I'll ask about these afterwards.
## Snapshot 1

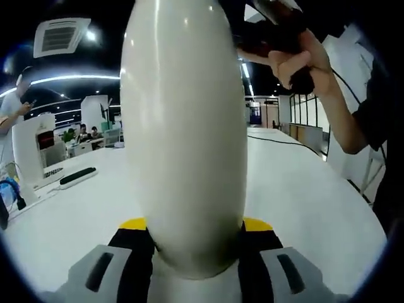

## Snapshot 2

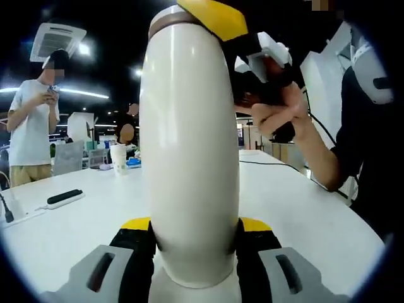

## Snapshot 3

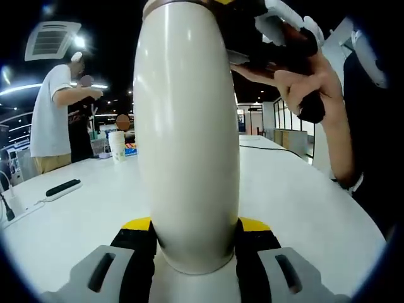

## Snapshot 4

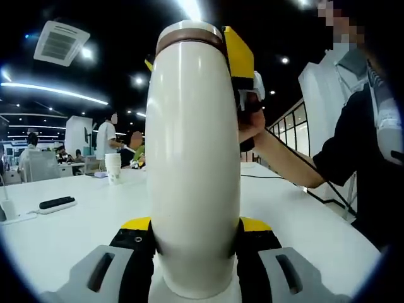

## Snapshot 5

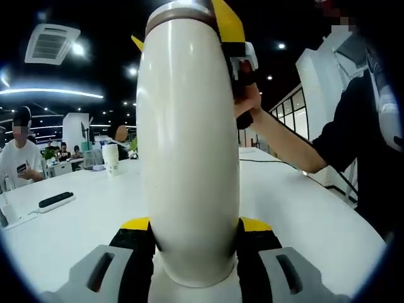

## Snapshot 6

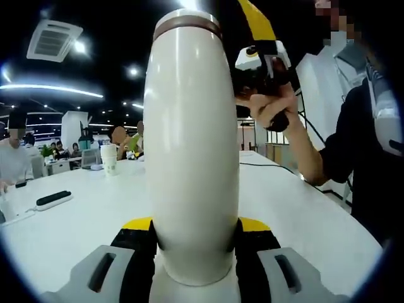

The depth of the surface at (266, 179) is 36.9 cm.
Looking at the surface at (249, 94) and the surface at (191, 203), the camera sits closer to the surface at (191, 203).
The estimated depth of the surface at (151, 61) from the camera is 7.7 cm.
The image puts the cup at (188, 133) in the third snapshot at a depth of 6.4 cm.
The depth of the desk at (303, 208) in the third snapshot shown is 14.4 cm.
